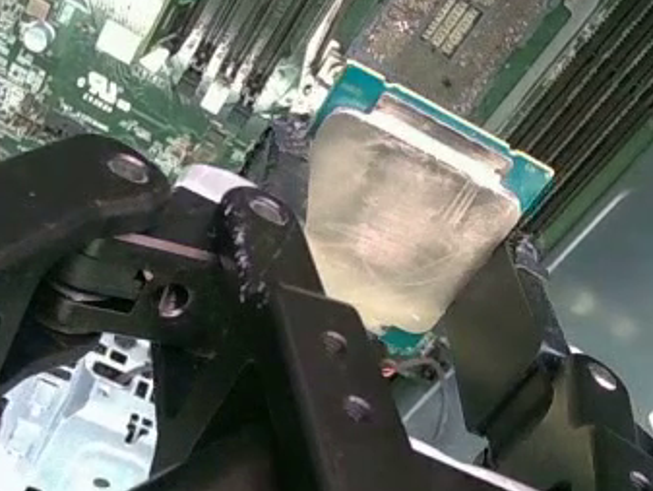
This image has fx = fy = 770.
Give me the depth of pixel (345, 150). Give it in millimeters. Around 138 mm.
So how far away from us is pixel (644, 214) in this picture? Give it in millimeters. Around 275 mm.
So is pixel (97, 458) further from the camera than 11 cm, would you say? Yes.
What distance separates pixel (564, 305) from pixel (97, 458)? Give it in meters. Around 0.182 m.
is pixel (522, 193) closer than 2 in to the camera No.
